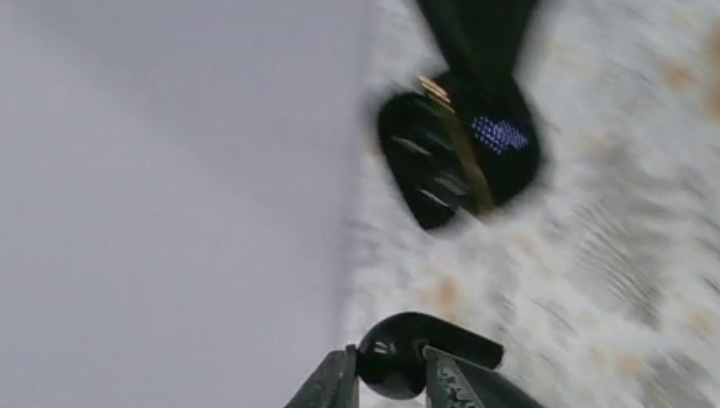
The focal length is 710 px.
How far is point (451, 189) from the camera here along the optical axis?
0.759ft

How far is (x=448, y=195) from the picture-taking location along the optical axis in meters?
0.233

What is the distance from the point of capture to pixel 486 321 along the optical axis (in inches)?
23.52

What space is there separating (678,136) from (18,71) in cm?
57.9

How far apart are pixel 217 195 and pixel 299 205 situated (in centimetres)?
9.9

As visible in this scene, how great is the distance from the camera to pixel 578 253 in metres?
0.535

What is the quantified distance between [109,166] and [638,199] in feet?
1.613

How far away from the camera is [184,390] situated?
0.685m

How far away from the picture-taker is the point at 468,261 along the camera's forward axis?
2.114 feet

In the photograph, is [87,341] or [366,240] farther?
[366,240]

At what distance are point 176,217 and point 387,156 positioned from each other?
528mm

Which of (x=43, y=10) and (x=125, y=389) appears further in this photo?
(x=43, y=10)

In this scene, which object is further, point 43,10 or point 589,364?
point 43,10

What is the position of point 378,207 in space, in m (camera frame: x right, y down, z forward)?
(0.021, 0.005, 0.805)

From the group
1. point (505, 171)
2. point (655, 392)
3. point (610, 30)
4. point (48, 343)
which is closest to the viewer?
point (505, 171)

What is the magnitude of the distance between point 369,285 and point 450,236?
0.135 meters

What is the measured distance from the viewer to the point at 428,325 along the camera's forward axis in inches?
5.63

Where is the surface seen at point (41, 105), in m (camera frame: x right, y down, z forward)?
(-0.297, -0.090, 0.688)

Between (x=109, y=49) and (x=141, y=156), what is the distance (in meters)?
0.112

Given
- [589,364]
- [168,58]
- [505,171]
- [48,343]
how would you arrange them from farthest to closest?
[168,58]
[48,343]
[589,364]
[505,171]

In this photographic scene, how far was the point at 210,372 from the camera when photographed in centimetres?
70.4

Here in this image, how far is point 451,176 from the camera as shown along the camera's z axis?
0.752ft

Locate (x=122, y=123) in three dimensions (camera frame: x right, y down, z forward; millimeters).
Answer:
(-235, -78, 727)
